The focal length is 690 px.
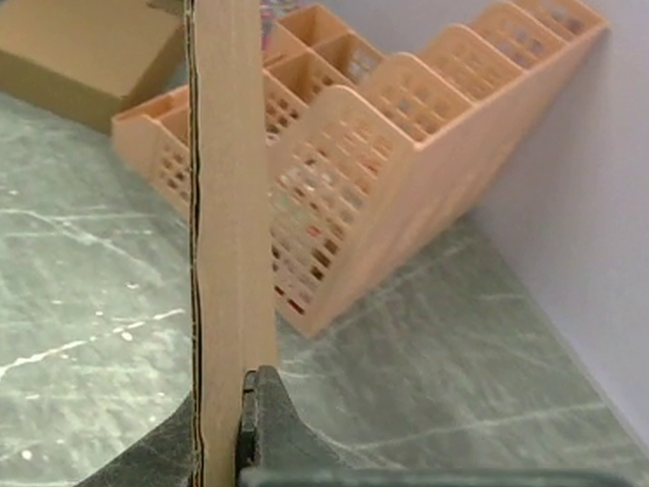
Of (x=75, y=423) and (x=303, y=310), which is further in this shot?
(x=303, y=310)

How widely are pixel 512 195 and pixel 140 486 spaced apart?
2.627ft

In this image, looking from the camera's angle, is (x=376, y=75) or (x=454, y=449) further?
(x=454, y=449)

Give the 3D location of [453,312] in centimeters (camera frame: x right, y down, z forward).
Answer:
(14.3, 7.8, 77.7)

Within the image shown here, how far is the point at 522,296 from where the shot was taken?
0.825 meters

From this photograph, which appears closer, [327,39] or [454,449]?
[454,449]

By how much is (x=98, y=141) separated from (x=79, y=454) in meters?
0.370

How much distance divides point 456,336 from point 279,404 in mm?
663

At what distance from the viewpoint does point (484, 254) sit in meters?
0.850

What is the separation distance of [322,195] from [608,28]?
0.340 meters

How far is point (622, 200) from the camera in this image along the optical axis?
28.36 inches

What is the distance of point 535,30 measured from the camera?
66.1cm

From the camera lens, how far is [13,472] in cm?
52.7

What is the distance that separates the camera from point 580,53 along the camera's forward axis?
678 mm

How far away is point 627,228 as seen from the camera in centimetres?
72.3

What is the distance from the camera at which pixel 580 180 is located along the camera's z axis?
29.75 inches

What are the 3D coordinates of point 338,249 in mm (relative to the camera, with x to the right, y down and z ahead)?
(11, 6, 599)
